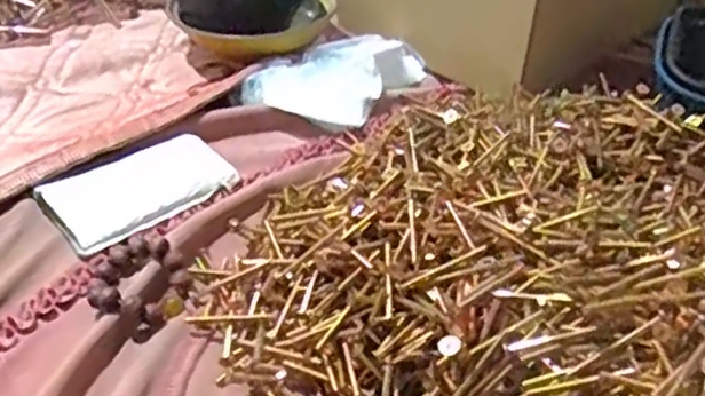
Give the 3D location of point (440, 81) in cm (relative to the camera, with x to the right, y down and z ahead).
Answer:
(10.2, -13.6, 87.1)

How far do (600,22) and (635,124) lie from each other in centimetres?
14.8

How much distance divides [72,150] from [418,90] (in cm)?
37.9

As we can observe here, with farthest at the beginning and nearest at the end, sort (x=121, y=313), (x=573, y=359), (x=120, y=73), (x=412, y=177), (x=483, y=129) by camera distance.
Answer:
(x=120, y=73) > (x=483, y=129) > (x=412, y=177) > (x=121, y=313) > (x=573, y=359)

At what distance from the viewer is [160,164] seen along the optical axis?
0.69m

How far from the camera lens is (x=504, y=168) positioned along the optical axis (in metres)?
0.64

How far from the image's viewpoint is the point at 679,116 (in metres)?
0.70

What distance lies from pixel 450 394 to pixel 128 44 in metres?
0.60

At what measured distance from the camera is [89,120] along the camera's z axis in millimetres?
735

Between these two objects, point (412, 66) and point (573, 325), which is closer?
point (573, 325)

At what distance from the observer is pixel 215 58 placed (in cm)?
84.5

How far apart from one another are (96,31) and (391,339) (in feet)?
1.93

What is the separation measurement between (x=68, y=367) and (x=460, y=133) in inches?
14.97

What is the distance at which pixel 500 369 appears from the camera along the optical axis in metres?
0.49

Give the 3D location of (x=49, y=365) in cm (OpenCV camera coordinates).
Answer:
(-21.4, 11.9, 52.7)

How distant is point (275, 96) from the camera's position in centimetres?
78.5

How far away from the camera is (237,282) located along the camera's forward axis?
1.915 ft

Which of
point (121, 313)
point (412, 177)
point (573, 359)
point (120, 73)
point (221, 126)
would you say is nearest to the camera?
point (573, 359)

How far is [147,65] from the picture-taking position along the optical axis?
0.86m

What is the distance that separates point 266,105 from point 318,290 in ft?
0.93

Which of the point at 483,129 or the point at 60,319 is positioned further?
the point at 483,129

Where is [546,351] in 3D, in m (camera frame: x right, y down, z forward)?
(0.125, 0.099, 0.480)

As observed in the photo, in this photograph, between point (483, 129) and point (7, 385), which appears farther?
point (483, 129)
